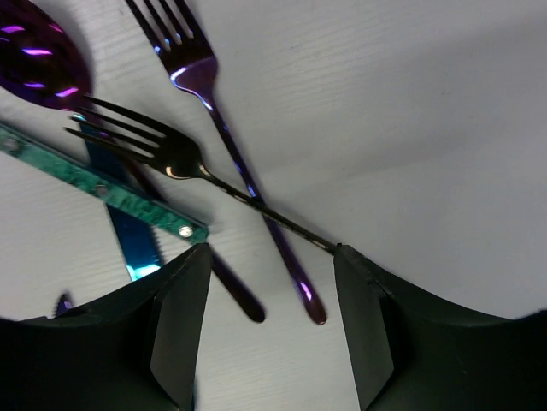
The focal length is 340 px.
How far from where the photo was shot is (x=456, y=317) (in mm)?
66

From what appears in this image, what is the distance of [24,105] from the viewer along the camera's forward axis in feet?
0.522

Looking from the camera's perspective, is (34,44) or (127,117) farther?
(127,117)

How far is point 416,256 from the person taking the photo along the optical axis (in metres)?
0.201

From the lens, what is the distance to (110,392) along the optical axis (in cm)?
6.5

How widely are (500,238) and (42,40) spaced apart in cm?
25.6

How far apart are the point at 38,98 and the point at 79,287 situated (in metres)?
0.110

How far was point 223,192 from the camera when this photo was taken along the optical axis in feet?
0.592

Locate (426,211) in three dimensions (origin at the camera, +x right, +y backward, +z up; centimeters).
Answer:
(8.8, -19.1, -0.5)

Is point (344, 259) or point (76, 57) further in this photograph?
point (76, 57)

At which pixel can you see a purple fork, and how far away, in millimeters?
[217, 121], 165 millimeters

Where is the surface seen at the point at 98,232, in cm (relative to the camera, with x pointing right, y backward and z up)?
(-9.5, -18.6, -1.6)

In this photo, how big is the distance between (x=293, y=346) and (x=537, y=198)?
172 mm

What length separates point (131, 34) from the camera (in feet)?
0.493

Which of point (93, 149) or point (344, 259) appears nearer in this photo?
point (344, 259)

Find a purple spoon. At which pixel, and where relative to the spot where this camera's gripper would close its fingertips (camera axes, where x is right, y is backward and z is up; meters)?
[38, 73], offset (-0.099, 0.007, 0.077)

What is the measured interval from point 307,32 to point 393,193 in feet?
0.310

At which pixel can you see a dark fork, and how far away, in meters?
[171,154], 0.168 meters

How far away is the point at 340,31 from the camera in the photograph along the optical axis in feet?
0.505

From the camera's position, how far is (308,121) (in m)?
0.169
